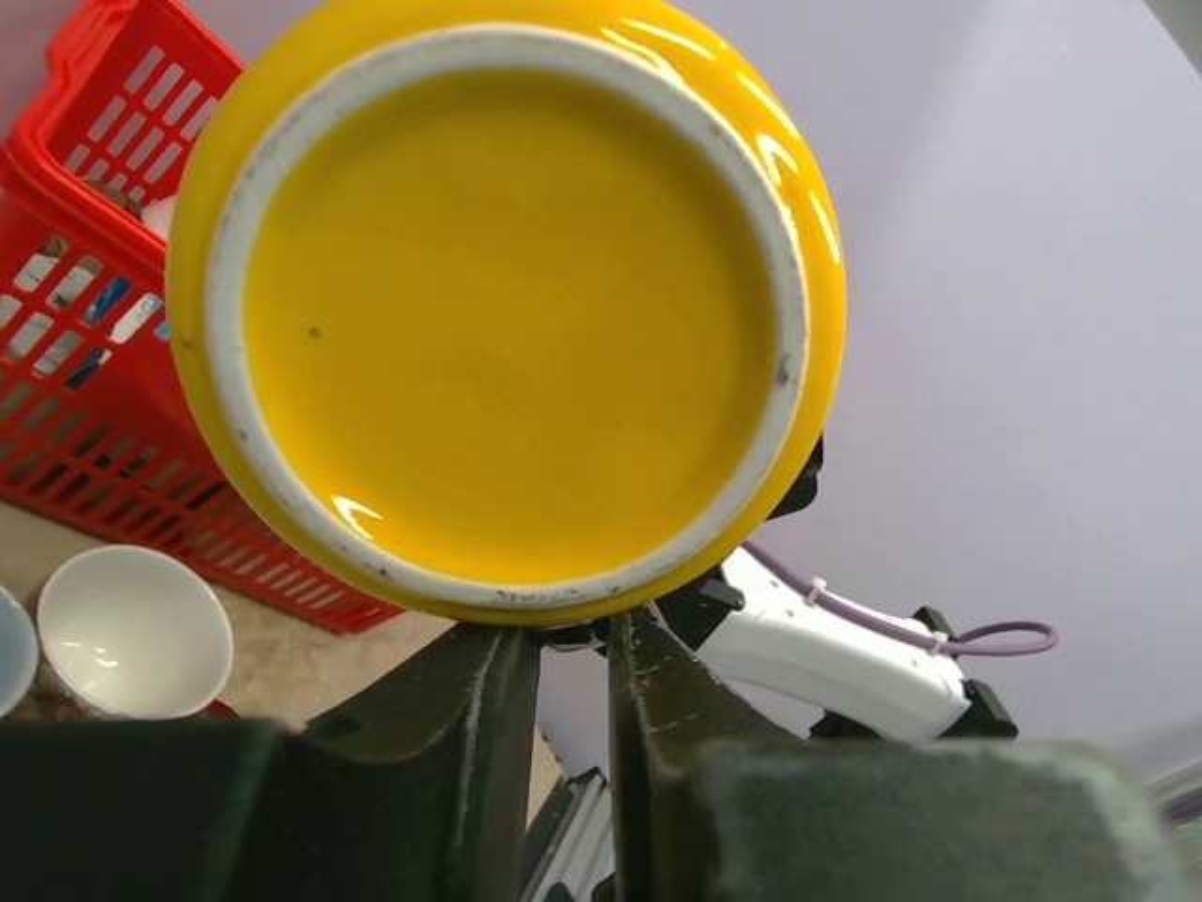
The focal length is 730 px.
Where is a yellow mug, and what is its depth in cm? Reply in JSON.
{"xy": [508, 258], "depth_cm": 8.2}
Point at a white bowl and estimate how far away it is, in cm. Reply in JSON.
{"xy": [136, 630], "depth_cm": 46.0}
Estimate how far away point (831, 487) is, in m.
0.740
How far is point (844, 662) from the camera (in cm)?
39.6
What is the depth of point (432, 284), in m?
0.083
